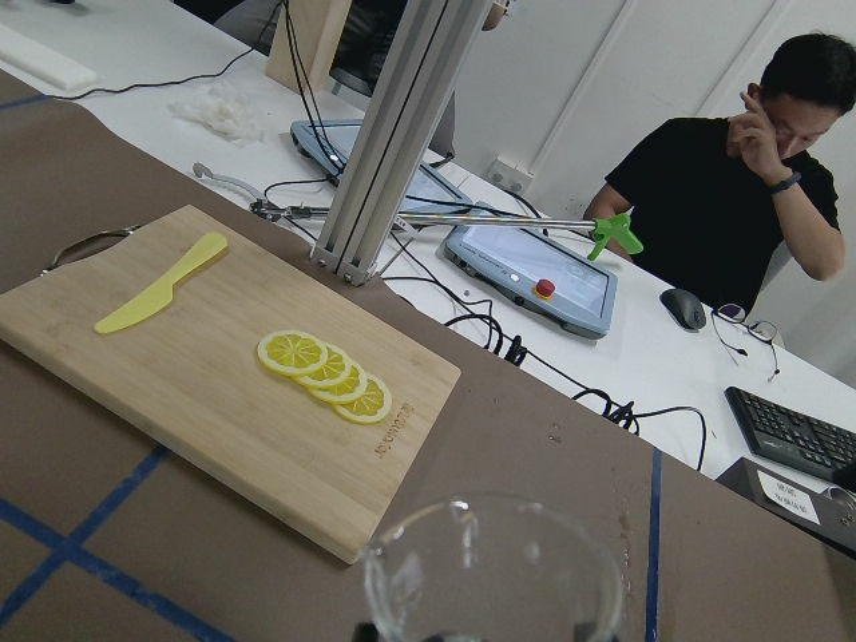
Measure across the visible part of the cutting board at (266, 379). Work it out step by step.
Physical size ≈ 32.4 cm
Opposite edges: (79, 261), (407, 468)
Size in the image = √((407 − 79)² + (468 − 261)²) = 388 px
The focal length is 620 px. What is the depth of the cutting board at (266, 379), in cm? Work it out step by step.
Distance from the camera = focal length × physical size / size in the image = 620 × 32.4 / 388 = 51.8 cm
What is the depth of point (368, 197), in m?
0.609
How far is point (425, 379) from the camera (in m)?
0.585
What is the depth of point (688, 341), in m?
1.142
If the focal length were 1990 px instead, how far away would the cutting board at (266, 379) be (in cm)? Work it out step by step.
Distance from the camera = focal length × physical size / size in the image = 1990 × 32.4 / 388 = 166.2 cm
